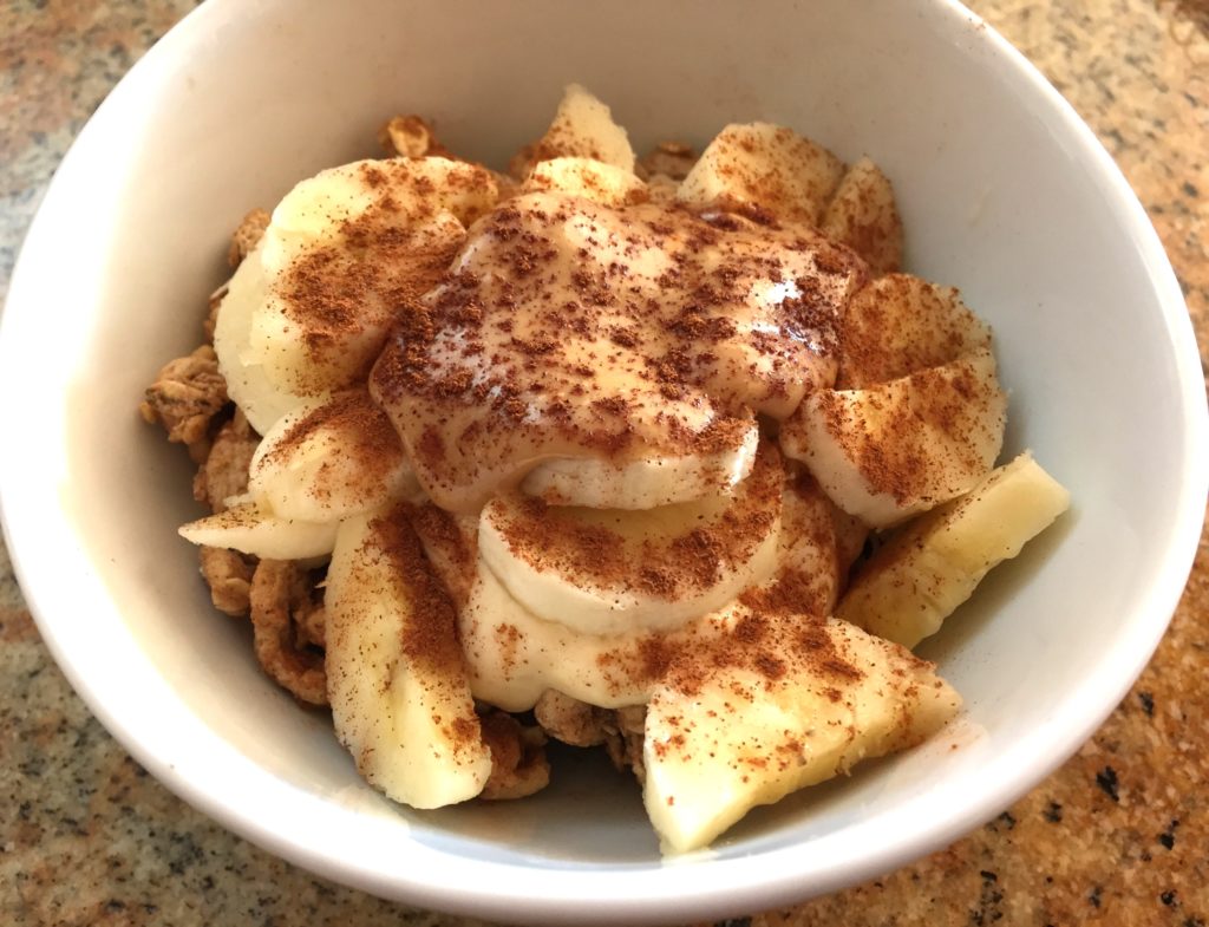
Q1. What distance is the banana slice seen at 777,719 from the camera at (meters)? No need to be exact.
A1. 0.19 meters.

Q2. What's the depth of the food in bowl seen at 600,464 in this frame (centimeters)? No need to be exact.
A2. 20 centimeters.

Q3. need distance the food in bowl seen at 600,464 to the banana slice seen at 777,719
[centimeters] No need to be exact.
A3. 3 centimeters.

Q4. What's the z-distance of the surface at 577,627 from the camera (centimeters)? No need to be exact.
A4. 20 centimeters.

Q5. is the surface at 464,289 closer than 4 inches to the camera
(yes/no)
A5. No.

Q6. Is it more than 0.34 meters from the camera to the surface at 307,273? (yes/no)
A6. No.

